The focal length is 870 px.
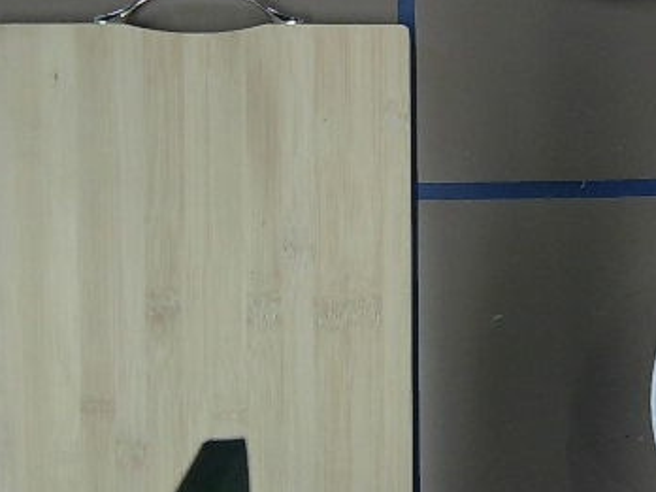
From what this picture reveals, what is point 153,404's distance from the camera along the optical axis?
0.525 metres

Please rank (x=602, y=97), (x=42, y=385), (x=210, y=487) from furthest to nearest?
(x=42, y=385)
(x=602, y=97)
(x=210, y=487)

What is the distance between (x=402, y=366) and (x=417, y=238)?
7.4 centimetres

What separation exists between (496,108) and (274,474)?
0.248 m

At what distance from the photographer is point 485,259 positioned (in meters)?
0.504

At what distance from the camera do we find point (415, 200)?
1.649ft

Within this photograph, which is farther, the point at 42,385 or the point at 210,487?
the point at 42,385

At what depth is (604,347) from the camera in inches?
19.84

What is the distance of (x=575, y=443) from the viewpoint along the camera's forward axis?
51.3 cm

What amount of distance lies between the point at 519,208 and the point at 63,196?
10.26 inches

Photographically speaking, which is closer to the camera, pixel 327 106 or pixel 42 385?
pixel 327 106

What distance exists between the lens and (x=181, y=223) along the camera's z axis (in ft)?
1.668

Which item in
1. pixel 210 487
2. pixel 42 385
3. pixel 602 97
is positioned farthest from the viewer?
pixel 42 385

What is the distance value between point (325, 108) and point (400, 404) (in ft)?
0.577

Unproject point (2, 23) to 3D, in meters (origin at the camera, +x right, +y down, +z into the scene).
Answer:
(-0.185, -0.128, 0.513)

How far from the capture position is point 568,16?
0.480 metres

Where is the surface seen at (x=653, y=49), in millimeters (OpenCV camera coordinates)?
(186, -112, 477)

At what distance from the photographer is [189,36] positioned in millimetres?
493

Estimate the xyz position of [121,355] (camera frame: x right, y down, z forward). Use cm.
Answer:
(-11.7, 6.2, 52.3)

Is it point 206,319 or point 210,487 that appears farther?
point 206,319

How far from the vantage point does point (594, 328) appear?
0.503 m

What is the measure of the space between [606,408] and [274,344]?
198 mm

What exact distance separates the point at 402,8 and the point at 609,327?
22.1 cm
